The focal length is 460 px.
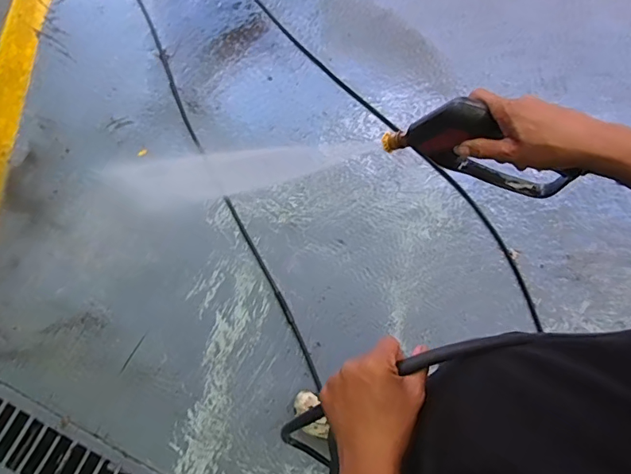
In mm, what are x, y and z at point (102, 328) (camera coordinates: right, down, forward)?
(-676, 288, 1469)

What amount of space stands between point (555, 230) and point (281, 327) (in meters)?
0.97

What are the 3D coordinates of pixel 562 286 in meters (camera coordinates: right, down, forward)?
(0.795, 0.160, 1.493)

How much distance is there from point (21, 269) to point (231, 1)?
1.30 m

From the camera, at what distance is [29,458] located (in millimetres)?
1377

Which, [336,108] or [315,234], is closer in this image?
[315,234]

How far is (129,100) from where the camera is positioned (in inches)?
68.49

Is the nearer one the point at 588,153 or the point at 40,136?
the point at 588,153

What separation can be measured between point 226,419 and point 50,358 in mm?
583

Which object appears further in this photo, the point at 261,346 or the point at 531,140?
the point at 261,346

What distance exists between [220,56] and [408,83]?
74.1cm

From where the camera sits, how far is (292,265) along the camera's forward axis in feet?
4.99

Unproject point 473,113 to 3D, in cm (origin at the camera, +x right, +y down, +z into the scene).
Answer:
(17.3, -13.5, 50.7)

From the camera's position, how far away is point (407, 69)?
1.79 metres

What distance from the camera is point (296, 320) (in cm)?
146.5

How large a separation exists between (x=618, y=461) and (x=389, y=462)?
20.1 cm

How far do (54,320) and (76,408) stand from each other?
0.937 ft

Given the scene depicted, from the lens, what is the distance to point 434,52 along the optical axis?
5.943ft

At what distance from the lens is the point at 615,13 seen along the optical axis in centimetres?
180.8

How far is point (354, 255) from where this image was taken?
60.34 inches

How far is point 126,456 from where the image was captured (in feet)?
4.43

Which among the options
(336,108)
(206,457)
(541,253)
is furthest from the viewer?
(336,108)

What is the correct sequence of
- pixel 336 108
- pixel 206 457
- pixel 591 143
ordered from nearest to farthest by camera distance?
1. pixel 591 143
2. pixel 206 457
3. pixel 336 108
